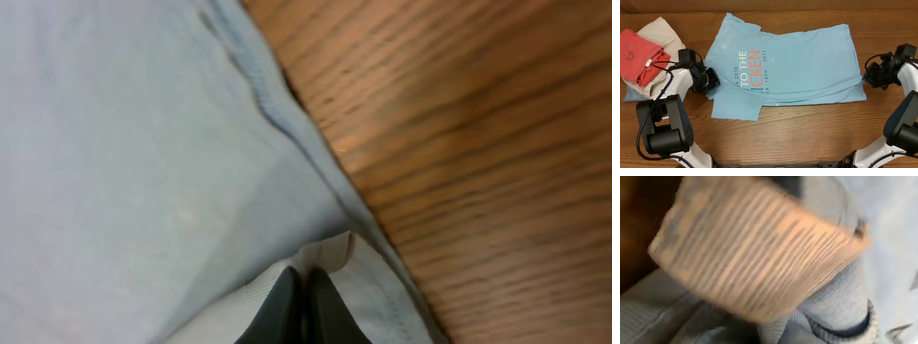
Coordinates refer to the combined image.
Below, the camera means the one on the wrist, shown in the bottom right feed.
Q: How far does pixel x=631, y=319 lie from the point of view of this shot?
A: Around 96 millimeters.
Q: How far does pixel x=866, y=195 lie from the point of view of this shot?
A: Around 112 millimeters.
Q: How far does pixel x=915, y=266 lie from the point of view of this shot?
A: Around 136 millimeters.
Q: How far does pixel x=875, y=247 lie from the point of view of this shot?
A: Around 123 millimeters.
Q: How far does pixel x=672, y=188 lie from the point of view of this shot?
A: Around 88 millimeters.
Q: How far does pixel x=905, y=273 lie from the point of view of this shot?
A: Around 135 millimeters.
